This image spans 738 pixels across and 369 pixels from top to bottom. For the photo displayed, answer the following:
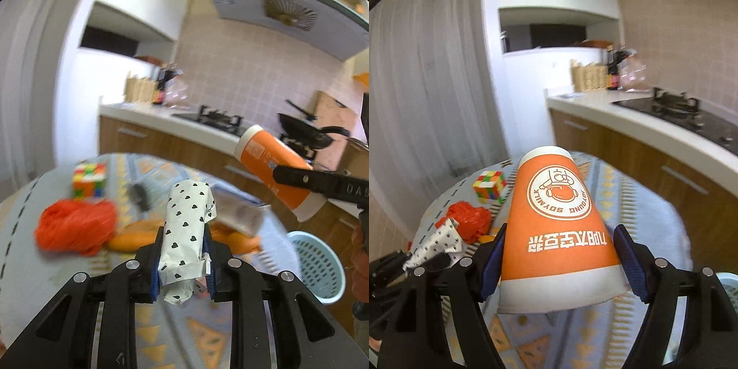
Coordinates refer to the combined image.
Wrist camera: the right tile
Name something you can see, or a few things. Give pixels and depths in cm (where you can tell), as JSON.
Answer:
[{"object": "white curtain", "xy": [410, 100]}, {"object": "stove", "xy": [673, 108], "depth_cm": 48.2}, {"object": "orange paper cup", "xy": [555, 224], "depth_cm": 9.4}]

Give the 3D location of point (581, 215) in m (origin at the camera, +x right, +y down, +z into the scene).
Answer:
(0.016, 0.018, 0.101)

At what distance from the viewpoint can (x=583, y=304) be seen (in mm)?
65

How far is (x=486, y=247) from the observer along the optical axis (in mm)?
90

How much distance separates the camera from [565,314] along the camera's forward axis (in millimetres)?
198

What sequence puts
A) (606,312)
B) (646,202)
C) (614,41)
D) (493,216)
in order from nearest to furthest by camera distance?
(606,312)
(646,202)
(493,216)
(614,41)

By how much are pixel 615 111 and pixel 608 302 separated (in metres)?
0.51

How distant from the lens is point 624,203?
0.33 metres

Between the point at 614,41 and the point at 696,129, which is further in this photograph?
the point at 614,41

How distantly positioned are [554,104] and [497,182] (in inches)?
21.45

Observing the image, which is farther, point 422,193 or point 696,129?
point 422,193

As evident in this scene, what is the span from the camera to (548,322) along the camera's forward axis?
0.19 meters

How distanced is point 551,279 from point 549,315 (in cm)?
19.3

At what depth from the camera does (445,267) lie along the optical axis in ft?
0.45

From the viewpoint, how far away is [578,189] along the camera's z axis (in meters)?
0.12

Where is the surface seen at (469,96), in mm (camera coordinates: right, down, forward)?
(-508, -521, 859)

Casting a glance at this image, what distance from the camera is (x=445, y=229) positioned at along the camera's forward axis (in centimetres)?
14.8

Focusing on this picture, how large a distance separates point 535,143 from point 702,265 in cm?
89.9
